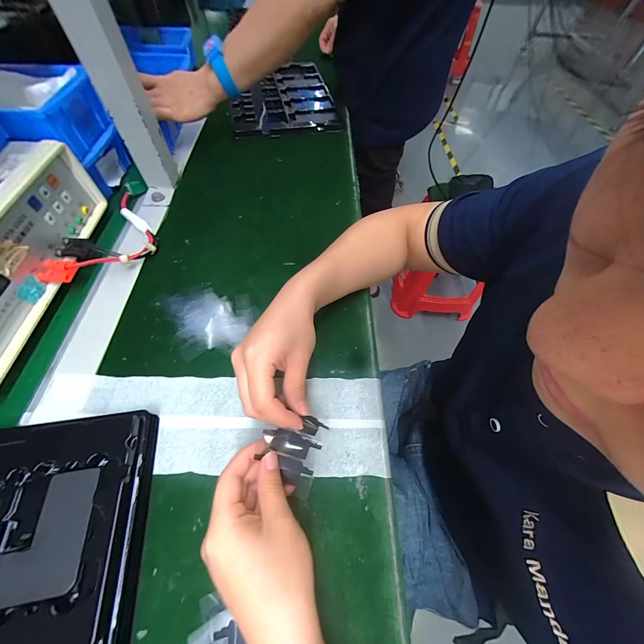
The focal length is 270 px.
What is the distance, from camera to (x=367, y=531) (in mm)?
229

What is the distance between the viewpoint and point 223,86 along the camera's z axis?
0.42m

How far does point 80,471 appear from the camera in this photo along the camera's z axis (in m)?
0.22

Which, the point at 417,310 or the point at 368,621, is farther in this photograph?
the point at 417,310

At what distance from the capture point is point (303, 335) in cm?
23.5

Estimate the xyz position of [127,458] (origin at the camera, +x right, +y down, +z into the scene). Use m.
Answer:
(-0.160, 0.112, 0.225)

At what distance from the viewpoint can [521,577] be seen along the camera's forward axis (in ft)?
0.61

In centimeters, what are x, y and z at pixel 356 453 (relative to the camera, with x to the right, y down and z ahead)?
(3.2, 12.5, 25.9)

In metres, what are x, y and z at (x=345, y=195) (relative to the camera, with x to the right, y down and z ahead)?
(0.039, -0.210, 0.454)

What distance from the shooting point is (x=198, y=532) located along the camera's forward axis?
225mm

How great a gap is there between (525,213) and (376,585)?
0.32m

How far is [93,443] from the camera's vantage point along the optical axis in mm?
226

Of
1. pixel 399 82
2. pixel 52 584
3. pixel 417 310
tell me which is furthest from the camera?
pixel 417 310

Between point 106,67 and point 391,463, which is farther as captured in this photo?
point 391,463

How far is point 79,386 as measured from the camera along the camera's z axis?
0.28 meters

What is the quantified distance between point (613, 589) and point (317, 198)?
48.7cm

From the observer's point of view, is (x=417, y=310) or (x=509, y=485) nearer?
(x=509, y=485)

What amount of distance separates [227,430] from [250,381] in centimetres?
9.2

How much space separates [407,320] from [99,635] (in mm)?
1147

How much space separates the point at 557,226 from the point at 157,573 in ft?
1.31

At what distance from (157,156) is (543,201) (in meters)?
0.47

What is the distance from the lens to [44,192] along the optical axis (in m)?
0.31

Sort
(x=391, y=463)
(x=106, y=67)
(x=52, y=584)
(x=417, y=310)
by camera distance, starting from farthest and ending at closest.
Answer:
1. (x=417, y=310)
2. (x=391, y=463)
3. (x=106, y=67)
4. (x=52, y=584)
